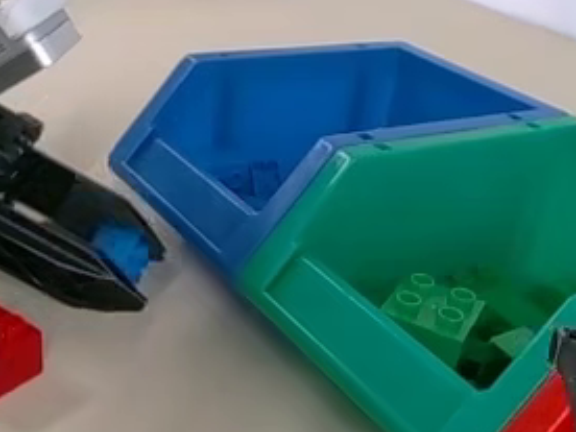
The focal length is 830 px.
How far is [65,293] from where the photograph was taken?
32.0 centimetres

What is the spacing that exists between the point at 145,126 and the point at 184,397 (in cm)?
15.0

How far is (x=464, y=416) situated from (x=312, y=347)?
0.206 ft

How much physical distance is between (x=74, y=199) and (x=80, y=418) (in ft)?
0.317

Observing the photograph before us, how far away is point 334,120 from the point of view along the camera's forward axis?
0.467 metres

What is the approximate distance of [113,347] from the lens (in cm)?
31.8

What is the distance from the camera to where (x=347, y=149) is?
0.319 metres

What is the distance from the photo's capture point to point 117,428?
10.95 inches

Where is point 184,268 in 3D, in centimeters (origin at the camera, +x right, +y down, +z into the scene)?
(-4.8, 2.3, 37.5)

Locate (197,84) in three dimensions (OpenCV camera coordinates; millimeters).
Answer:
(-45, -63, 403)

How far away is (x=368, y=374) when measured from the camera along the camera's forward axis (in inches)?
10.81

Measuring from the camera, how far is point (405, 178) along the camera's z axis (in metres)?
0.335

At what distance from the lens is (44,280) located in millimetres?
319

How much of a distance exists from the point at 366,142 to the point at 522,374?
0.119 meters

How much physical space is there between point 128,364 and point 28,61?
4.74 inches

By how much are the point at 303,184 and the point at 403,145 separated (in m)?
0.043

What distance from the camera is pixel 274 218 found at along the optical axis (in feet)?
1.056

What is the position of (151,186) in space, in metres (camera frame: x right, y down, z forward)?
(-0.063, -0.014, 0.378)
